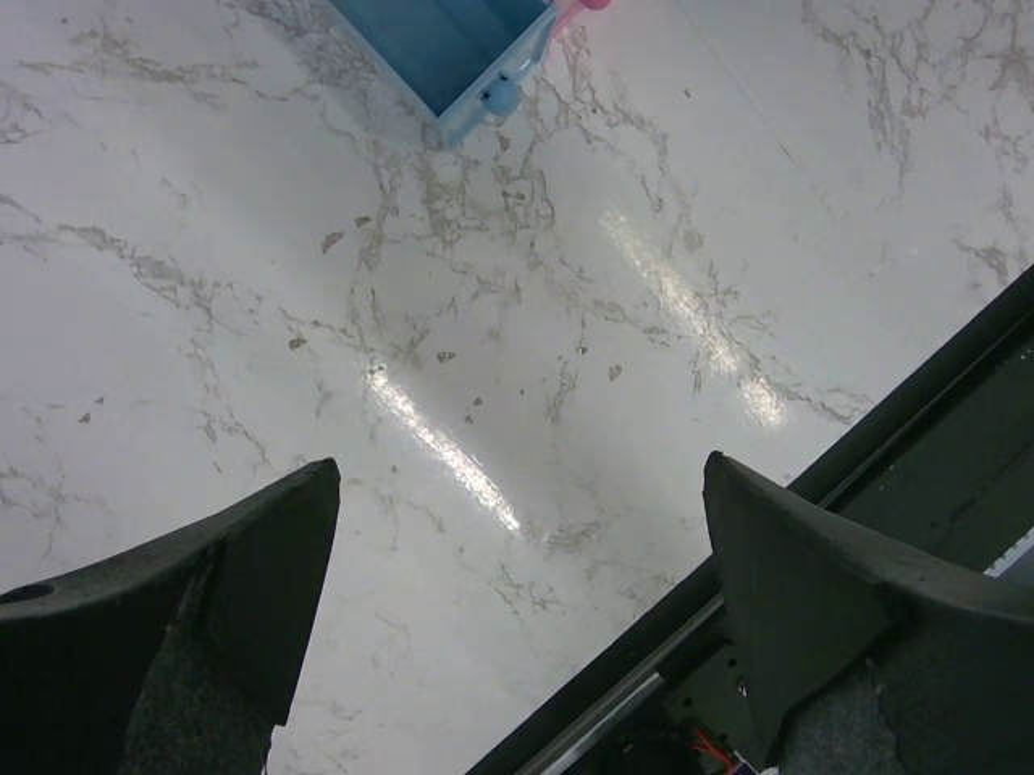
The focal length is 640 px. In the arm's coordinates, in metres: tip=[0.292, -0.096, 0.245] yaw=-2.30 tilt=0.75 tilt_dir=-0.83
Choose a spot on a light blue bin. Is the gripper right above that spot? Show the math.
Light blue bin: pixel (464, 55)
Going straight down, the gripper lands at: (485, 369)
Gap right in the image ~ -0.010 m
Gap up in the image ~ 0.176 m
Image right, in the arm's axes = (cos(yaw), sin(yaw)) = (cos(-2.30), sin(-2.30)) = (-0.666, -0.746)
Image up, in the arm's axes = (-sin(yaw), cos(yaw)) = (0.746, -0.666)
Move = gap right * image right + gap up * image up = -0.010 * (-0.666, -0.746) + 0.176 * (0.746, -0.666) = (0.138, -0.110) m
Target = tip + move = (0.292, -0.096) + (0.138, -0.110) = (0.430, -0.206) m
Length of the move = sqrt(0.138**2 + (-0.110)**2) = 0.176 m
Lined up (within 0.02 m)? 0.176 >= 0.02, so no
